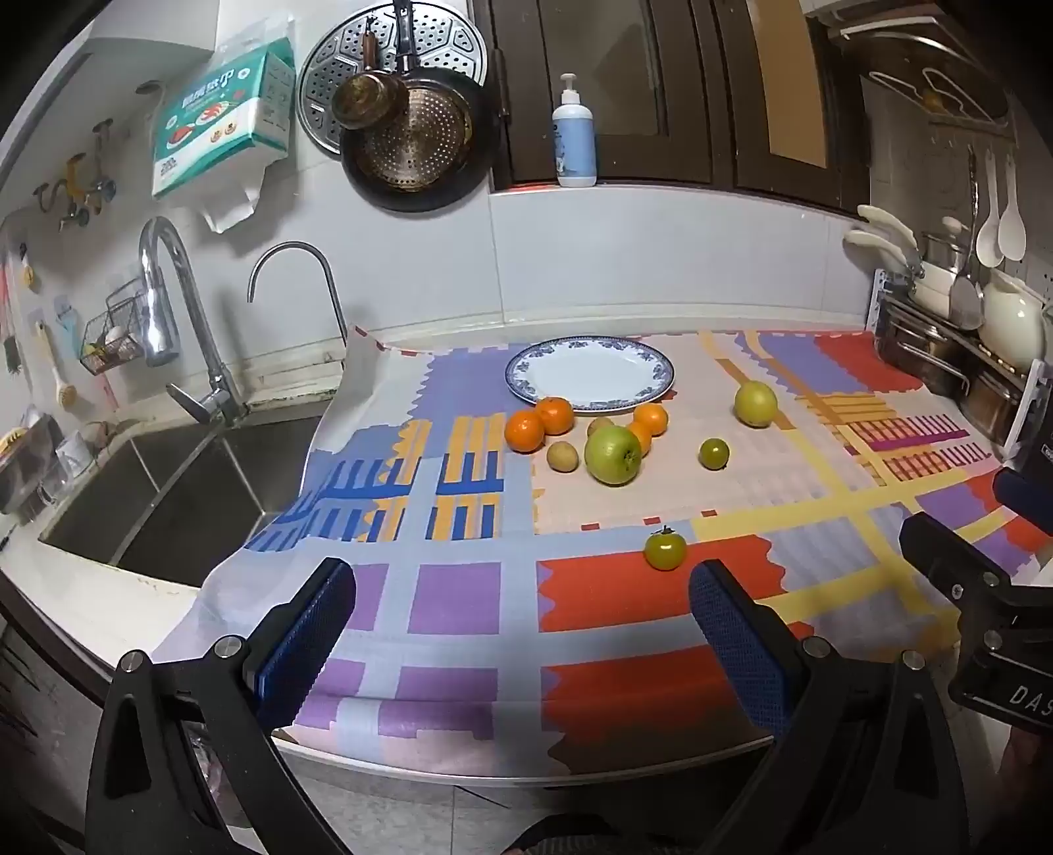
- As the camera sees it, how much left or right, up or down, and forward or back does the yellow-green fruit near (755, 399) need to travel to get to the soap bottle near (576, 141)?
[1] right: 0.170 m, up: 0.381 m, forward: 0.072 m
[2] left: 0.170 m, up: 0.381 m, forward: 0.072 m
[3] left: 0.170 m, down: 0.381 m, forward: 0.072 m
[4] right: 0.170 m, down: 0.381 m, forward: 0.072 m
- [2] left: 0.170 m, up: 0.381 m, forward: 0.072 m
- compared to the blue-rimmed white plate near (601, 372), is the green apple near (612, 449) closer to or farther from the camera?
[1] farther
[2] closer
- [2] closer
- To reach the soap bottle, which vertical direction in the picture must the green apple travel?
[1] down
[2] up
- [2] up
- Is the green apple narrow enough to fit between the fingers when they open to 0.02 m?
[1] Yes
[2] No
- [2] No
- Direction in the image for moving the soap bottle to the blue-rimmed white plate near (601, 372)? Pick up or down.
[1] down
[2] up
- [1] down
